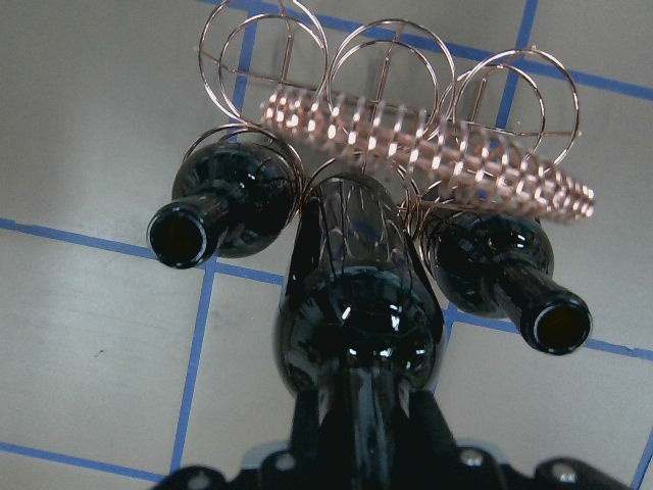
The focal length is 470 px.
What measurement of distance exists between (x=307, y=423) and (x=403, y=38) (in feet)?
1.210

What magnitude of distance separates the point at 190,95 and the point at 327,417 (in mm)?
361

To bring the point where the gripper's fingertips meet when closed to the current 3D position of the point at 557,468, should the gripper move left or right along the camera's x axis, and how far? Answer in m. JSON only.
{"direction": "right", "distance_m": 0.039}

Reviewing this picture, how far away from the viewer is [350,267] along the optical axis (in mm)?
215

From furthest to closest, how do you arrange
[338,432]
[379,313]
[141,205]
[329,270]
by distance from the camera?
[141,205]
[329,270]
[379,313]
[338,432]

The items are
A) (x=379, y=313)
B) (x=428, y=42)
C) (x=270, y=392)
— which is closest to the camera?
(x=379, y=313)

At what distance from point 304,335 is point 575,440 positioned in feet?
1.363

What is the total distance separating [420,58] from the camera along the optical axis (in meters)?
0.416

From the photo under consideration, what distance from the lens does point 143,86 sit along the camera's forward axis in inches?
16.71

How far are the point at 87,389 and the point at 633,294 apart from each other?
0.549 meters

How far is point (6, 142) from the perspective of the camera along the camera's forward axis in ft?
1.429

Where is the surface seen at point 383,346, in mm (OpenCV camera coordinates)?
(20, 41, 185)

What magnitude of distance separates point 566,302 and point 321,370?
10.4 centimetres

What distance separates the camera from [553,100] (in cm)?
42.2

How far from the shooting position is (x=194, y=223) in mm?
188

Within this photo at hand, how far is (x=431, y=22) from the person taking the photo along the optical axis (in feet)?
1.348

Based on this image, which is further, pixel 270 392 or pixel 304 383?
pixel 270 392

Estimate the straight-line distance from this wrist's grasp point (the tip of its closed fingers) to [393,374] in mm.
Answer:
19

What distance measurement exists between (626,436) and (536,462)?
3.77 inches

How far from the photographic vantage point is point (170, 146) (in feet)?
1.423

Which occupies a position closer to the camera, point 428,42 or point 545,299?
point 545,299

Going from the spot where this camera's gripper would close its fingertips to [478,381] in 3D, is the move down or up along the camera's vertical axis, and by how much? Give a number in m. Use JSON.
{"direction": "down", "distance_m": 0.079}

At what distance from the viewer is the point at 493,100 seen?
422mm

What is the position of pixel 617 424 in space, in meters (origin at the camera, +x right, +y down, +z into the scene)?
(0.290, 0.186, 0.477)

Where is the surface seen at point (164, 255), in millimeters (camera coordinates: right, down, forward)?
(-68, 6, 192)

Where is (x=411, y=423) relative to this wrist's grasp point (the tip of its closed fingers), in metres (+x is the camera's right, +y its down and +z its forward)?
(0.012, -0.007, -0.021)

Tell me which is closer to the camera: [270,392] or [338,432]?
[338,432]
